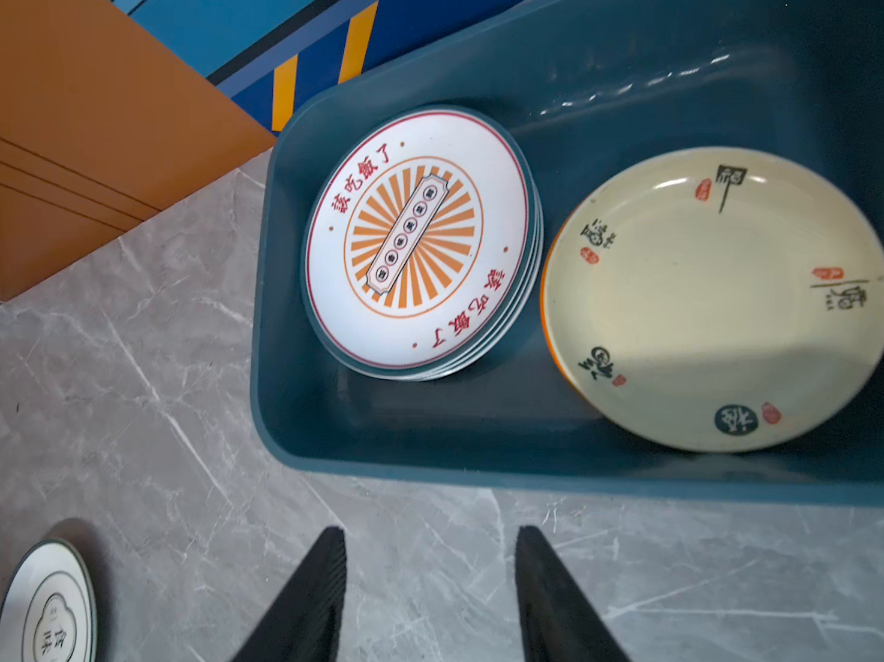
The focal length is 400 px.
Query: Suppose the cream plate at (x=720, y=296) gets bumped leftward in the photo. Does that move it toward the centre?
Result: yes
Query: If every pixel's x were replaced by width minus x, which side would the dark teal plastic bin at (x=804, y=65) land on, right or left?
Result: left
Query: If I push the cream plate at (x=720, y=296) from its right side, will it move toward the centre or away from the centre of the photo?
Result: toward the centre
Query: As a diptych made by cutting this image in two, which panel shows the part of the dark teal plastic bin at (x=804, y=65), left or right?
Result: right
